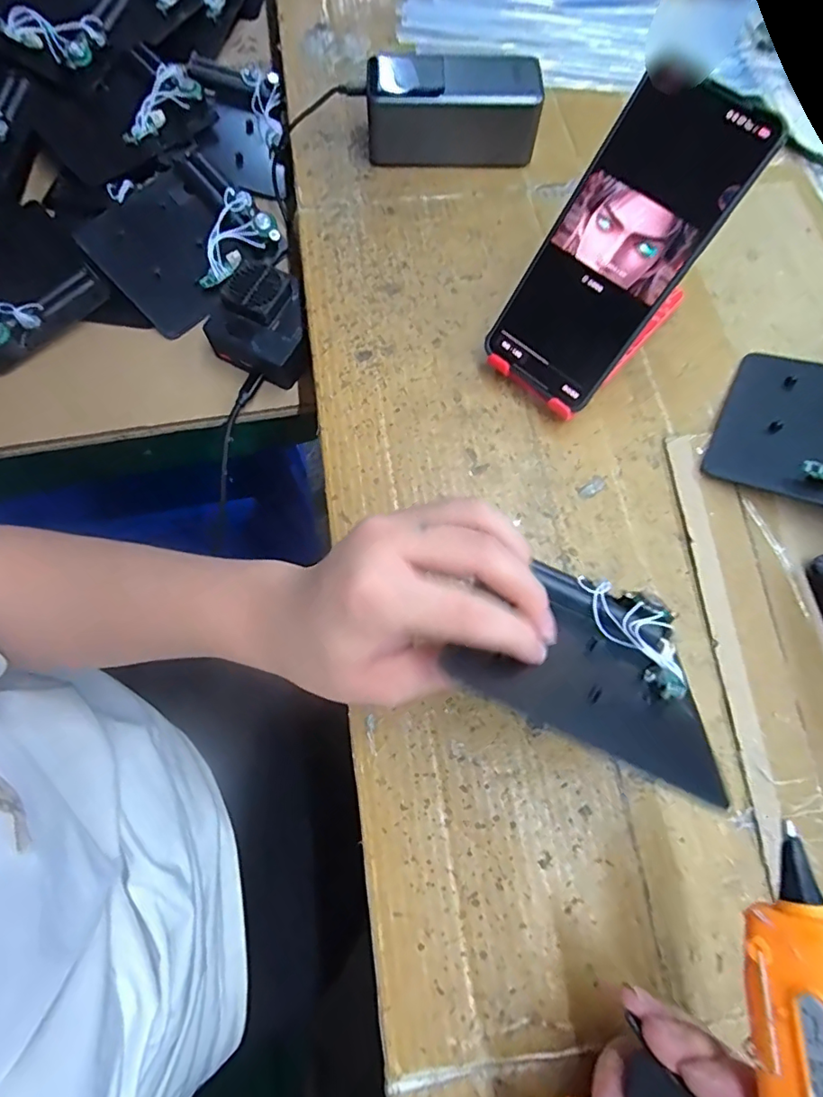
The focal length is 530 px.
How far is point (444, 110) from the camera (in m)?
0.382
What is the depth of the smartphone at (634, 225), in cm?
30.0
